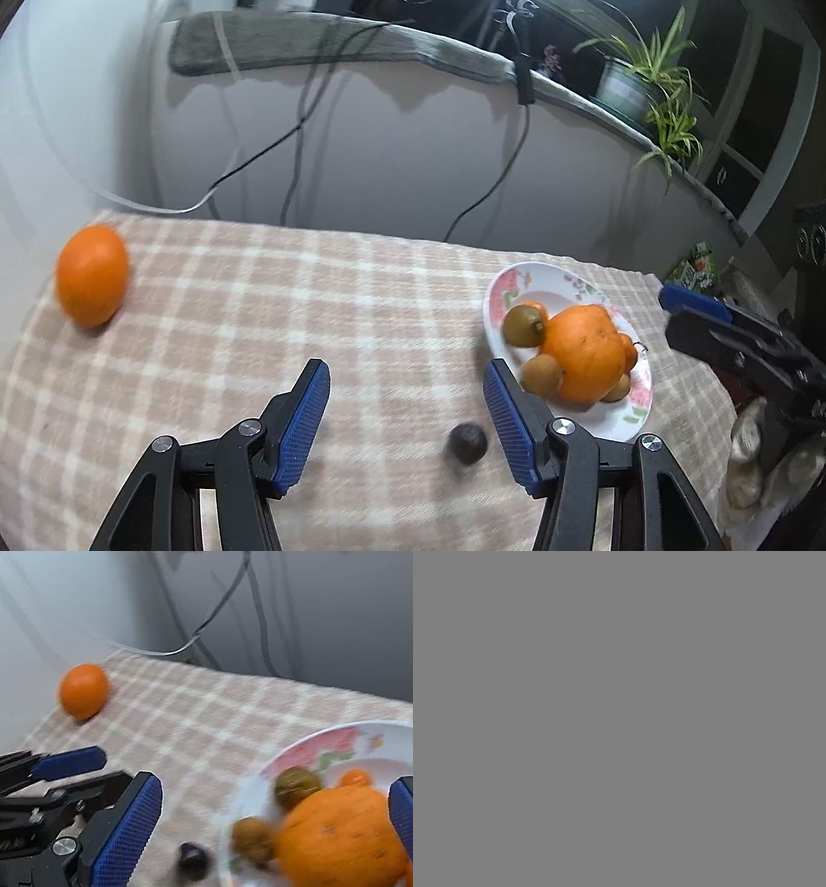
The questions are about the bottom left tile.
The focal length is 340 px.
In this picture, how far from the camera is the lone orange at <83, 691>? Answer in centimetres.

40.3

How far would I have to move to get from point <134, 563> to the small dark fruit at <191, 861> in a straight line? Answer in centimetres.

50.4

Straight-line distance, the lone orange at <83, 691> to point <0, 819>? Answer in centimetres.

28.4

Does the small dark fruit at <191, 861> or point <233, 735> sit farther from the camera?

point <233, 735>

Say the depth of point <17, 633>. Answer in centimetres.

43.1

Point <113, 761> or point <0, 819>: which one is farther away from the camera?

point <113, 761>

